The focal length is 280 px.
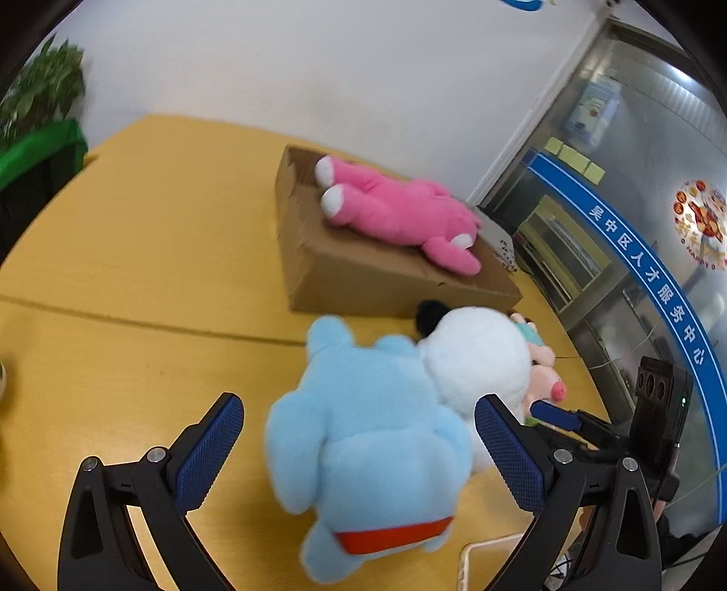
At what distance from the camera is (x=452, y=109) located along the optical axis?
0.773m

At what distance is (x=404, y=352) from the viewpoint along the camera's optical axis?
262 millimetres

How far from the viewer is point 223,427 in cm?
9.0

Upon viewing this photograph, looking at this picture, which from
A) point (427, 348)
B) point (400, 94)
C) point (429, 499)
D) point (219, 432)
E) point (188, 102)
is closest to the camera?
point (219, 432)

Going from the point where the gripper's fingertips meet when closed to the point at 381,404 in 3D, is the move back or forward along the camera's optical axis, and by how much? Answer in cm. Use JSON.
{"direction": "forward", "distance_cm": 5.9}

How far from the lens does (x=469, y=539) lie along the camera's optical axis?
8.57 inches

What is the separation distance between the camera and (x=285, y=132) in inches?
29.78

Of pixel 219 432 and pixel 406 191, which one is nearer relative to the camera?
pixel 219 432

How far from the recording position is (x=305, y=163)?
48.4cm

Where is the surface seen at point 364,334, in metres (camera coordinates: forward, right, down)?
(0.354, 0.007, 0.027)

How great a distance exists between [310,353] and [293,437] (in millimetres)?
87

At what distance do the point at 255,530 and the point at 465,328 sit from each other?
0.270m

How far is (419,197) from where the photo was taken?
49.4 cm

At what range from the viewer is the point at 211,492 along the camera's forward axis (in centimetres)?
16.4

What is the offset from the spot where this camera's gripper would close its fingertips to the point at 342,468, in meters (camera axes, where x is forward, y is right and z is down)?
(0.022, -0.010, 0.060)

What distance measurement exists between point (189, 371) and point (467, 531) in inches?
13.21

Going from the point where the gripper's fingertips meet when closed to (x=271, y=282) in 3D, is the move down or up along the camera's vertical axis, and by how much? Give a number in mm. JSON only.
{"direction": "up", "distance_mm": 73}

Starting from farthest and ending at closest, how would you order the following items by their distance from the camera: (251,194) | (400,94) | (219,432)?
(400,94), (251,194), (219,432)

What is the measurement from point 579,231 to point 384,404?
41.57 inches

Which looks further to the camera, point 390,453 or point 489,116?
point 489,116

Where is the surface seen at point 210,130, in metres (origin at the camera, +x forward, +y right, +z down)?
(0.585, -0.422, -0.519)

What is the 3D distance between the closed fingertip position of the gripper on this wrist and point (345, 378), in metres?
0.071

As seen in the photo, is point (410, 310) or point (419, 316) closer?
point (419, 316)

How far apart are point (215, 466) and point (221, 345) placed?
0.197 metres

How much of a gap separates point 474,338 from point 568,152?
1128 mm

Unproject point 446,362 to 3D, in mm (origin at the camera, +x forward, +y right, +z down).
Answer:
(260, 85, 47)

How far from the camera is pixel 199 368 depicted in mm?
228
